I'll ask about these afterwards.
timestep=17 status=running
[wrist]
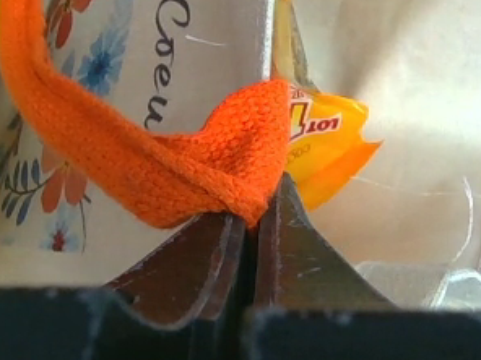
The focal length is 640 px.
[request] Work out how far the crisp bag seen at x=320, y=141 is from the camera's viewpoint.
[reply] ~33.2 centimeters.
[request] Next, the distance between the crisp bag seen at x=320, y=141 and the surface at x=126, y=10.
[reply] ~16.9 centimeters.
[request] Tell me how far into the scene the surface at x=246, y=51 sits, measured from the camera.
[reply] ~14.2 centimeters.
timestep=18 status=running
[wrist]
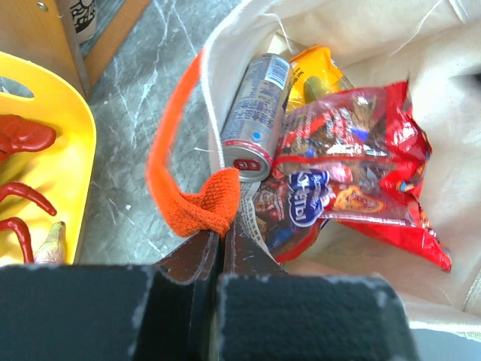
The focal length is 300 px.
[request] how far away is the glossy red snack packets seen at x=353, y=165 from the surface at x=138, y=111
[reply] ~24.5 centimeters.
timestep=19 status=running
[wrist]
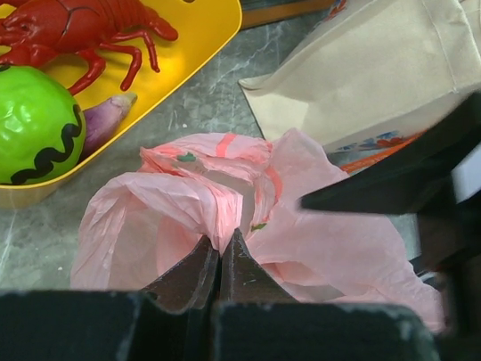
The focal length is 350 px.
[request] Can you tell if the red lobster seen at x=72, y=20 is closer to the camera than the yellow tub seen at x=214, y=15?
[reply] Yes.
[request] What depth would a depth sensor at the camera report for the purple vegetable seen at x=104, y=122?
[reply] ~33.1 centimeters.
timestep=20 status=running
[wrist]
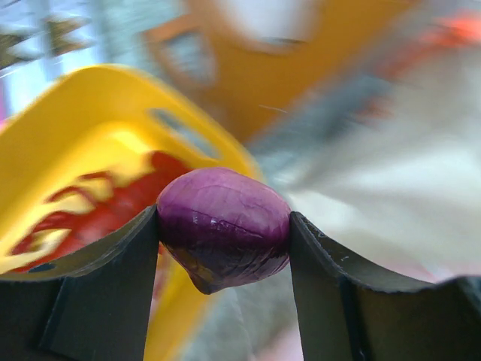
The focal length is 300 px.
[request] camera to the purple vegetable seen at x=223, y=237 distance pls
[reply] ~12.3 centimeters.
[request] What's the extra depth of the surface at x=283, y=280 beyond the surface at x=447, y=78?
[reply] ~15.5 centimeters.
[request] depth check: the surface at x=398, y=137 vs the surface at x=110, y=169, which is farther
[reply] The surface at x=110, y=169.
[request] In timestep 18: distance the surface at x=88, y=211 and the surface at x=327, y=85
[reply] ~29.5 centimeters.
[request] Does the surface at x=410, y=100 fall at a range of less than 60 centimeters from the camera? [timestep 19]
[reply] Yes.
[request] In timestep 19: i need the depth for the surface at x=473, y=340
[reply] ~13.4 centimeters.
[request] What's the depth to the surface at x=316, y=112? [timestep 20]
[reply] ~45.7 centimeters.
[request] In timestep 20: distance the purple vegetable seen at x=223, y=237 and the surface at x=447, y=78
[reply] ~23.9 centimeters.
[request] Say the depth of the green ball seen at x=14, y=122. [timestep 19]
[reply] ~19.8 centimeters.
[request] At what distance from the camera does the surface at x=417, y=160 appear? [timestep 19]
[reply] ~18.4 centimeters.
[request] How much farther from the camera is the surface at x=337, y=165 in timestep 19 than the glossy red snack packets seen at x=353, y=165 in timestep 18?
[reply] 30.3 centimeters.
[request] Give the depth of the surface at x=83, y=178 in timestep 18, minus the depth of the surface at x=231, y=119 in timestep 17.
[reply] 18.1 centimeters.
